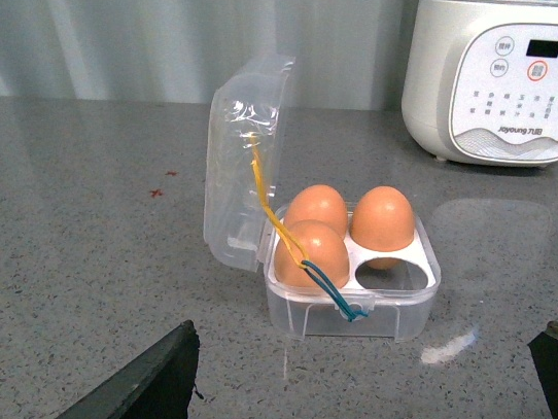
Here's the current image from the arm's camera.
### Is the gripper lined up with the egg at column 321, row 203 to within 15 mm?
no

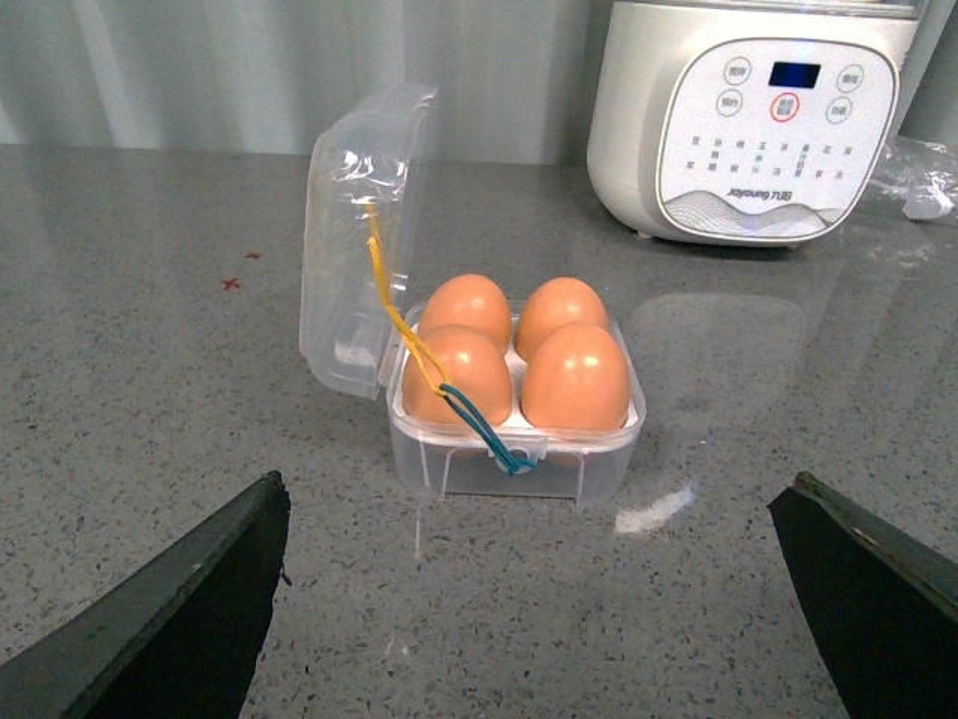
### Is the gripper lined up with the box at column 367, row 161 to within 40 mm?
no

